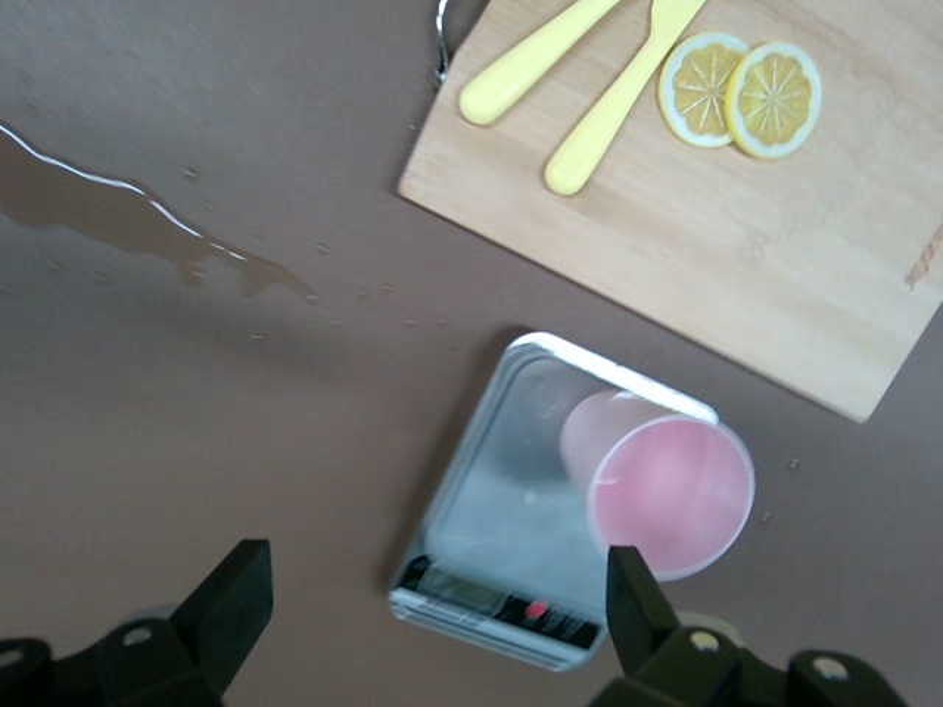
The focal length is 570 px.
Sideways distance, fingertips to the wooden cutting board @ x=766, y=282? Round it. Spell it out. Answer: seven inches right
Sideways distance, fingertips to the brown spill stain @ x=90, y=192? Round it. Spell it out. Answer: eight inches left
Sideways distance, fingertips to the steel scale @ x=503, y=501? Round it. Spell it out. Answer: one inch right
